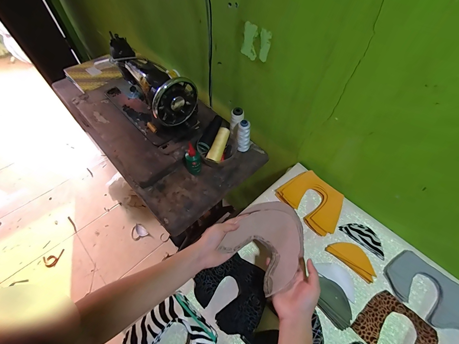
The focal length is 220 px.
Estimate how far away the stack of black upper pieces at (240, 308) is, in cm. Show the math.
Endpoints: (236, 253), (236, 334)
Physical size ≈ 18.1 cm
Size in the image = 334 - 253 = 81 px
Depth = focal length · physical size / size in the image = 220 · 18.1 / 81 = 49.2 cm
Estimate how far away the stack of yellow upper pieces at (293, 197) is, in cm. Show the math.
Endpoints: (284, 183), (334, 231)
Physical size ≈ 19.2 cm
Size in the image = √((334 - 284)² + (231 - 183)²) = 69 px
Depth = focal length · physical size / size in the image = 220 · 19.2 / 69 = 61.2 cm
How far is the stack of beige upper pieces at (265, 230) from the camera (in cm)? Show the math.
Endpoints: (240, 213), (296, 271)
Physical size ≈ 17.5 cm
Size in the image = √((296 - 240)² + (271 - 213)²) = 81 px
Depth = focal length · physical size / size in the image = 220 · 17.5 / 81 = 47.5 cm
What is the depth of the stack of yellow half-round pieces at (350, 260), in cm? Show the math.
Endpoints: (331, 243), (375, 277)
Physical size ≈ 13.4 cm
Size in the image = √((375 - 331)² + (277 - 243)²) = 56 px
Depth = focal length · physical size / size in the image = 220 · 13.4 / 56 = 52.6 cm
